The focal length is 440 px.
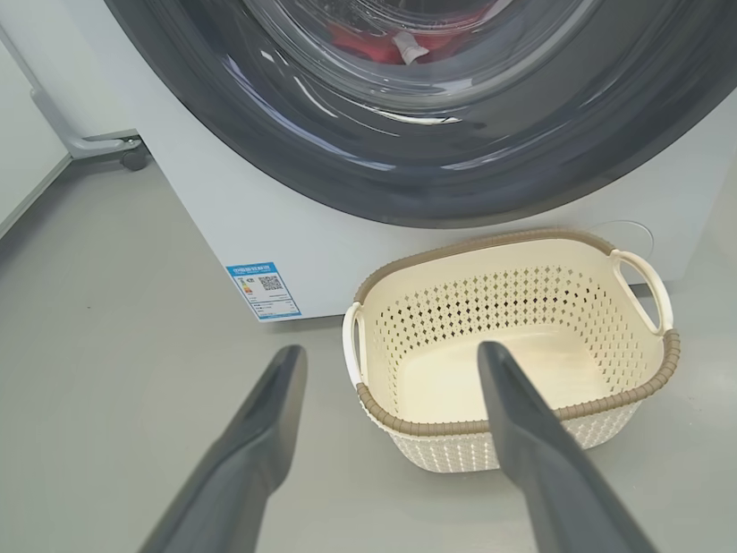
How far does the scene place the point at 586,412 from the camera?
0.32 meters

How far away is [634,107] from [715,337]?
1.045 feet

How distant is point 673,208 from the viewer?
1.476 ft

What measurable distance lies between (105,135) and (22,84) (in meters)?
0.18

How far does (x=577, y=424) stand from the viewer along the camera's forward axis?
1.087 feet

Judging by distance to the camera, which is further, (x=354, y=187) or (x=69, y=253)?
(x=69, y=253)

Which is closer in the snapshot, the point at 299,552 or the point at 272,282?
the point at 299,552

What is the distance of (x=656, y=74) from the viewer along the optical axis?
321 millimetres

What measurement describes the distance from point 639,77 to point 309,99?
263 millimetres

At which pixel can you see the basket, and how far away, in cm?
(654,359), 35.4 cm

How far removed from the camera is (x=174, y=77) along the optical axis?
1.232 feet

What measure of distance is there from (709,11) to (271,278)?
49.2cm

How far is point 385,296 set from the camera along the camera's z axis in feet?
1.58

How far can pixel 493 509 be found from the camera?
39.5cm

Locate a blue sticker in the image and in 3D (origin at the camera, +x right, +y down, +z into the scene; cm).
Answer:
[264,291], at (-14.0, 2.0, 59.0)

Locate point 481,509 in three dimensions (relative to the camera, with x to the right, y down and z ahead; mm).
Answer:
(108, 223, 397)

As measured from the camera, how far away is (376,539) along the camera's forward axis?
0.40 metres

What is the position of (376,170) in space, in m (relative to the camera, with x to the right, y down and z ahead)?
(0.008, -0.096, 0.404)

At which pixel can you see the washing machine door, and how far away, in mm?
(260, 81), 382 mm

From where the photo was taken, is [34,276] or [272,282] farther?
[34,276]

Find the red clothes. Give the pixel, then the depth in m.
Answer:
(368, 41), 0.402 m
